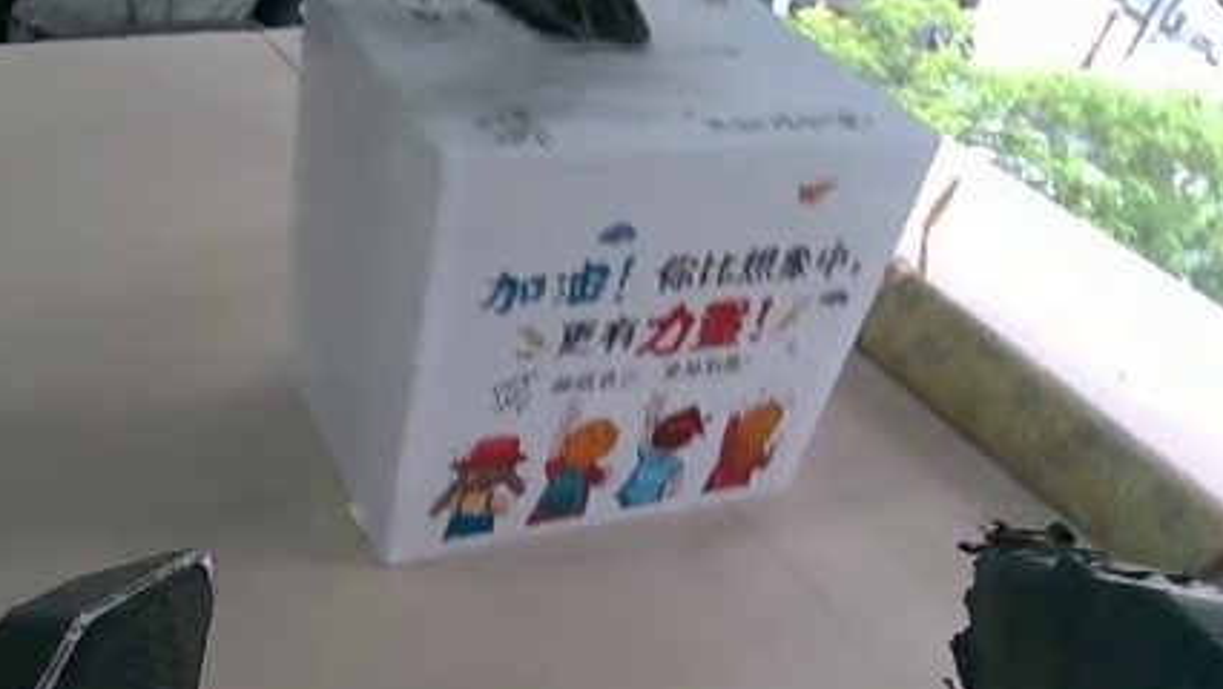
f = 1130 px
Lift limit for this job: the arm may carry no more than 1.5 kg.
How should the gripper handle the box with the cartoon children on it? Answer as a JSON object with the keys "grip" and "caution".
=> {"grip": "hold two opposite sides, or the dark part on top if it proves to be a firm handle", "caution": "use gentle force so the sides are not crushed"}
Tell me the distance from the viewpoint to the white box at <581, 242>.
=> 0.295 m
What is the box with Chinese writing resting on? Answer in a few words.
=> A pale, flat surface
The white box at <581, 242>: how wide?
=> 0.184 m
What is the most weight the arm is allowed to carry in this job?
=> The arm may carry at most 1.5 kg.
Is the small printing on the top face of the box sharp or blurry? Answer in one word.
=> Blurry
